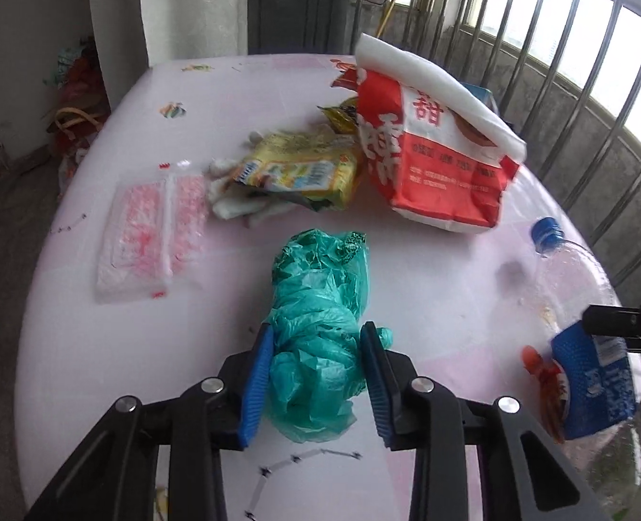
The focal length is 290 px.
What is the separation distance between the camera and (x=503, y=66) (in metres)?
0.794

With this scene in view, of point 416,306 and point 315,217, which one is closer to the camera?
point 416,306

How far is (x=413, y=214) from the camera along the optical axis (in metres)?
0.195

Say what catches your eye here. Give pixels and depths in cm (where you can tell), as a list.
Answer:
- yellow wrapper [298,176]: 18.7 cm
- clear pink packet [150,238]
- crumpled green plastic bag [317,290]: 13.3 cm
- bottle [589,376]
- metal railing [599,58]

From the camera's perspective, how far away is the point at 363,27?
120.4cm

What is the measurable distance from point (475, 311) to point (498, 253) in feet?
0.235

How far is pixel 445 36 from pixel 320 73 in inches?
46.46

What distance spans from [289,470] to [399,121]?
21.2cm

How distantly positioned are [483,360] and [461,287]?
0.056 m

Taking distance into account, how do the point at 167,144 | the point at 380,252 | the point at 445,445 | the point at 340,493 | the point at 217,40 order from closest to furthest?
the point at 445,445
the point at 340,493
the point at 380,252
the point at 167,144
the point at 217,40

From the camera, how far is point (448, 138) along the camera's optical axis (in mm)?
181

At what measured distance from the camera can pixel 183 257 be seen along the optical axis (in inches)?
7.34

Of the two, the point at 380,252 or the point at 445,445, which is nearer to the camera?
the point at 445,445

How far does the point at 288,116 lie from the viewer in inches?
12.50

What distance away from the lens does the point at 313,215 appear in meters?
0.222

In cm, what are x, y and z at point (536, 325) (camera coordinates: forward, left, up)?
(18.2, -17.1, -5.1)

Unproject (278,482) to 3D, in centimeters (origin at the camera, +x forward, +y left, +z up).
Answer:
(11.5, 2.1, -11.1)

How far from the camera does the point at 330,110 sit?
0.983 feet
